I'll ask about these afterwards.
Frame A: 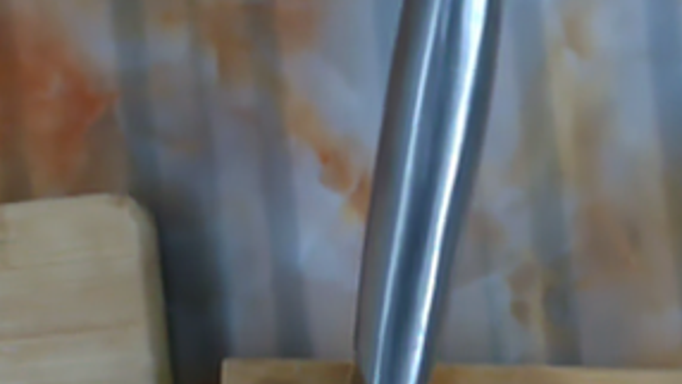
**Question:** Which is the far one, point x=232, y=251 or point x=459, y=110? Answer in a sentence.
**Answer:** Depth comparison of point x=232, y=251 and point x=459, y=110: the farther is point x=232, y=251.

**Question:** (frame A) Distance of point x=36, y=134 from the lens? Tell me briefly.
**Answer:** The scene depth at point x=36, y=134 is 33.4 cm.

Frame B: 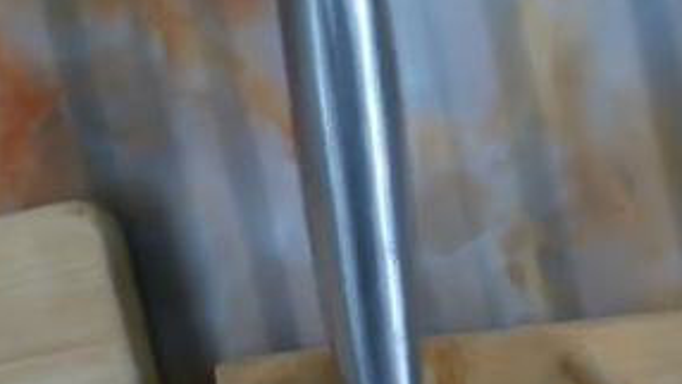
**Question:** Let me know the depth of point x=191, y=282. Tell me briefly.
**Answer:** The distance from the camera to point x=191, y=282 is 30.9 cm.

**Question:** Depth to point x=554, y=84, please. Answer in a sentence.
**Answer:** From the viewpoint of this photo, point x=554, y=84 is 30.0 cm away.

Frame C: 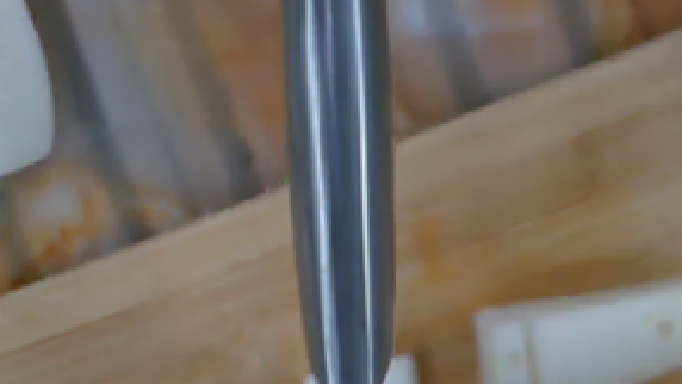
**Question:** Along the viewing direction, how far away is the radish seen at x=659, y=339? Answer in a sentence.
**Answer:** Seen from the camera, the radish seen at x=659, y=339 lies at a depth of 33.0 cm.

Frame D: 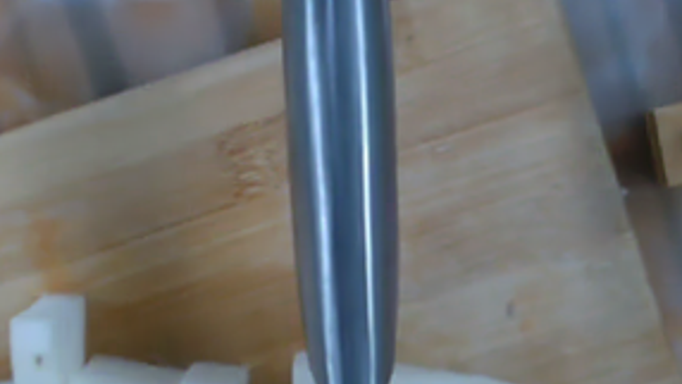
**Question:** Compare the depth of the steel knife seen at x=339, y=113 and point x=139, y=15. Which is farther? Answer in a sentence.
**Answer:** Of the steel knife seen at x=339, y=113 and point x=139, y=15, the one farther from the camera is point x=139, y=15.

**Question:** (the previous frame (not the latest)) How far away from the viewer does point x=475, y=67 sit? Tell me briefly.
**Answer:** The photo places point x=475, y=67 at a depth of 36.7 cm.

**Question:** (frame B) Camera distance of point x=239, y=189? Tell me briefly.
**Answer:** In camera coordinates, point x=239, y=189 has a depth of 30.7 cm.

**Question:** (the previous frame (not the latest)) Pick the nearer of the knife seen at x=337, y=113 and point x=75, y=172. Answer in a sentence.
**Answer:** Between the knife seen at x=337, y=113 and point x=75, y=172, the one more in the foreground is the knife seen at x=337, y=113.

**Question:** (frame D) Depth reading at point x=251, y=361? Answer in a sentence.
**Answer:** Relative to the camera, point x=251, y=361 sits at a depth of 29.9 cm.

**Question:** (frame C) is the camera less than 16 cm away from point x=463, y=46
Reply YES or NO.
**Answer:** NO

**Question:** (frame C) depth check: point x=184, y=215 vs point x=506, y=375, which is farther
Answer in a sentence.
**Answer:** From the camera's viewpoint, the farther of point x=184, y=215 and point x=506, y=375 is point x=184, y=215.

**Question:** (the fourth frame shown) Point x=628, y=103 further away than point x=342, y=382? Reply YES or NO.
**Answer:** YES

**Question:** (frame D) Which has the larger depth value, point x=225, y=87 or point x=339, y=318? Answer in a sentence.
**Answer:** Of point x=225, y=87 and point x=339, y=318, the camera is farther from point x=225, y=87.

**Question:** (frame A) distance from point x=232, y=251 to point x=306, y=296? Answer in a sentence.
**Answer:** A string stretched from point x=232, y=251 to point x=306, y=296 would measure 2.6 cm.

